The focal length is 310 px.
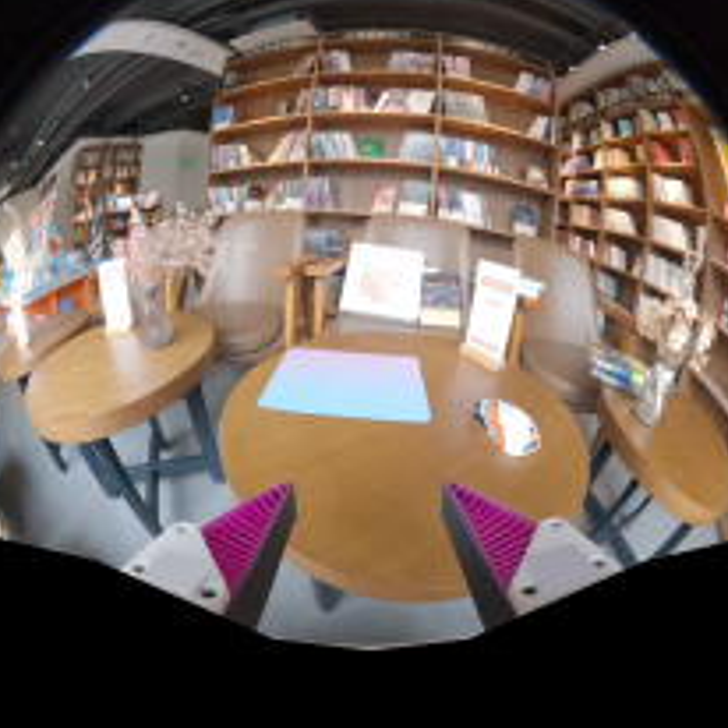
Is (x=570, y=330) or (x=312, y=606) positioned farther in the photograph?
(x=570, y=330)

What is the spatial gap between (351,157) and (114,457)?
200.4 cm

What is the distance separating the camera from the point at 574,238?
274.5 centimetres

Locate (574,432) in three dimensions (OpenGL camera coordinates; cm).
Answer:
(35.7, -11.6, -42.8)

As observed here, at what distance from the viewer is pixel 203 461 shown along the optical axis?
819 mm

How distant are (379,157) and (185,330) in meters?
1.854

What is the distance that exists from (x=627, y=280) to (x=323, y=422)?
3.107 metres

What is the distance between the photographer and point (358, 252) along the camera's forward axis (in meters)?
1.157

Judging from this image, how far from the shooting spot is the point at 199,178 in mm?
5062

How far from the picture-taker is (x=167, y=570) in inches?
2.49

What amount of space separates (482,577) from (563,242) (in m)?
4.175

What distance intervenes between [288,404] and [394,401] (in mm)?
166

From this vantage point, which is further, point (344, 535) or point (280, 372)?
point (280, 372)

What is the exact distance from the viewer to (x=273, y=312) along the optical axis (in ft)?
3.720

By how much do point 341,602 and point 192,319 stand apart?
842 mm

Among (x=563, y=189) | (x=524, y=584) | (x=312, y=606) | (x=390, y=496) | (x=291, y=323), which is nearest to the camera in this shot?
(x=524, y=584)

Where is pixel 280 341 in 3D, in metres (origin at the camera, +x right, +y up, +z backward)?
(-0.290, 0.081, -1.056)

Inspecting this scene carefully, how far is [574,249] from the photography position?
2778 millimetres

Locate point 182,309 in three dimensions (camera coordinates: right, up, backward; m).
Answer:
(-0.859, 0.262, -1.264)

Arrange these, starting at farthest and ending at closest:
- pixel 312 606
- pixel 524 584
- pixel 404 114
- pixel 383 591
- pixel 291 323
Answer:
pixel 404 114, pixel 291 323, pixel 312 606, pixel 383 591, pixel 524 584

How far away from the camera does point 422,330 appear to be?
1.052 metres

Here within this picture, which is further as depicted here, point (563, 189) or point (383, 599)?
point (563, 189)

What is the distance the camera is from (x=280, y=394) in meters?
0.483
